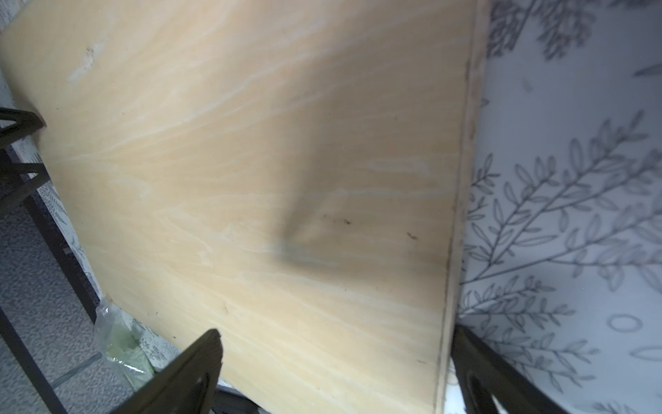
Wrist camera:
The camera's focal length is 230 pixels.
The z-distance from the camera to pixel (140, 17) is 11 cm.
The segment joining pixel (400, 110) and pixel (140, 17) has a length of 13 cm.
Along the camera's viewing axis, pixel (239, 20) is 9 cm out.
From where the picture was taken, pixel (318, 22) is about 8 cm away.
For pixel (222, 298) versus pixel (343, 89), closer to the camera is pixel (343, 89).
In camera coordinates, pixel (400, 110) has a depth of 7 cm.
The distance from the camera to pixel (398, 78) is 7 cm.
